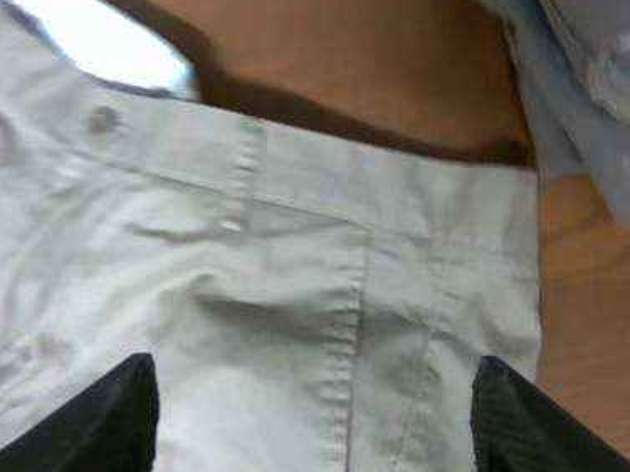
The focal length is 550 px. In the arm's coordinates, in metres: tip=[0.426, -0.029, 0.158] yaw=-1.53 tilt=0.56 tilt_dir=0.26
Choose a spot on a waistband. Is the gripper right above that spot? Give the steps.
Waistband: pixel (288, 168)
Spot straight below the gripper: (366, 313)
Offset right in the picture ~ -0.039 m
Offset up in the picture ~ 0.072 m
Picture right, in the arm's axes = (cos(yaw), sin(yaw)) = (cos(-1.53), sin(-1.53)) = (0.041, -0.999)
Picture up, in the arm's axes = (-sin(yaw), cos(yaw)) = (0.999, 0.041)
Move = offset right * picture right + offset up * picture up = -0.039 * (0.041, -0.999) + 0.072 * (0.999, 0.041) = (0.070, 0.042) m
Goal = tip + move = (0.426, -0.029) + (0.070, 0.042) = (0.496, 0.013) m
Distance to move = sqrt(0.070**2 + 0.042**2) = 0.082 m
Lined up (within 0.02 m)? 0.082 >= 0.02, so no
